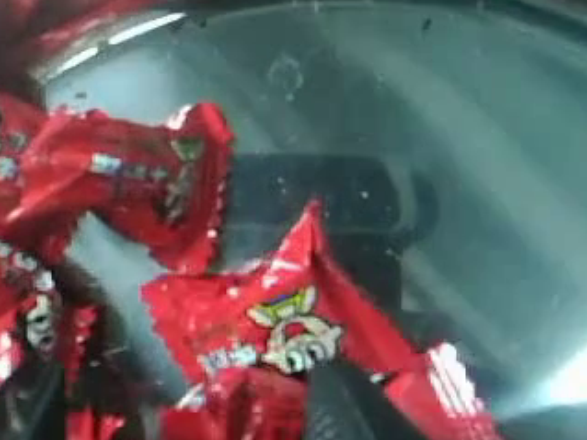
The range from the camera to the spot at [326, 407] is 0.107 m.
The z-distance from the camera to the spot at [552, 334] is 0.155 m.
As the crow flies, the spot at [571, 153] to the spot at [552, 334] is 0.030 m.
The scene depth at the spot at [313, 28] is 0.157 m.
